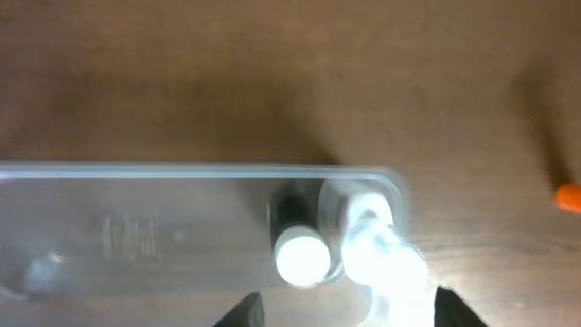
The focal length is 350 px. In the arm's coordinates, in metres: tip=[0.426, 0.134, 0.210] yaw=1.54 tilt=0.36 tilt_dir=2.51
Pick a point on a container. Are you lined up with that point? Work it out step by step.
Container: at (135, 240)
Where the gripper would land: (286, 192)
Gap right in the image ≈ -0.128 m
Gap up in the image ≈ -0.038 m
Image right, in the arm's axes = (cos(yaw), sin(yaw)) = (cos(1.54), sin(1.54)) = (0.031, 1.000)
Image up, in the arm's axes = (-sin(yaw), cos(yaw)) = (-1.000, 0.031)
Move = gap right · image right + gap up · image up = -0.128 · (0.031, 1.000) + (-0.038) · (-1.000, 0.031) = (0.034, -0.129) m
Target = tip + move = (0.426, 0.134) + (0.034, -0.129) = (0.460, 0.005) m
Length of the move = √(0.034² + (-0.129)²) = 0.133 m
Lined up (within 0.02 m)? 0.133 ≥ 0.02, so no
